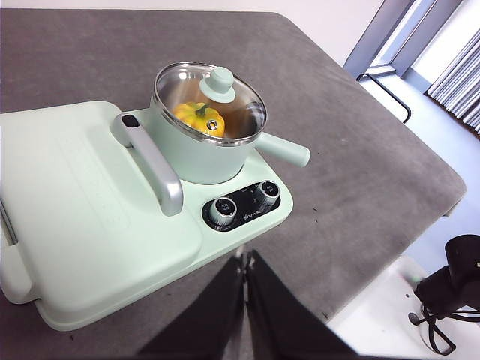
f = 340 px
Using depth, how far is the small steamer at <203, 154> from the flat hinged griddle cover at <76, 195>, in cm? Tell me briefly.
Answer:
About 15.0 cm.
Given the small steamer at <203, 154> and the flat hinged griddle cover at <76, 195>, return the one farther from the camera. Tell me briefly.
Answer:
My answer is the small steamer.
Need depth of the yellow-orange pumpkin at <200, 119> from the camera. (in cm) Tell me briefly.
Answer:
Roughly 42.4 cm from the viewpoint.
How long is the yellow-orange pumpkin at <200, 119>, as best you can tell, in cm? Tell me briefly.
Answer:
That's around 6.7 cm.
